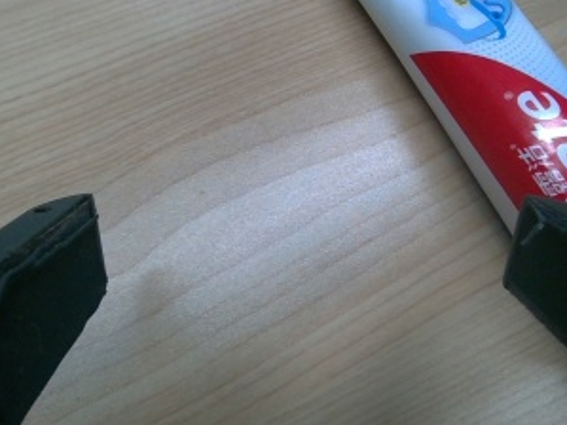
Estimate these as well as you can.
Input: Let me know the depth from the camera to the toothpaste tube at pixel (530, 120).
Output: 11.7 cm
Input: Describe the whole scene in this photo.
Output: A red and white tube, printed with partly visible lettering and a blue design, lies at the upper right on a light wood-grain surface. Two dark gripper fingers reach in from the left and right edges. The surface between them is empty, with a soft patch of light reflecting off it.
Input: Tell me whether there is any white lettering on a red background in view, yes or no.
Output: Yes, there is.
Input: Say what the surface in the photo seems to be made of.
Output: It seems to be made of light-coloured wood or a wood-grain laminate.
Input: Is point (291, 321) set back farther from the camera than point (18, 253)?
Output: yep
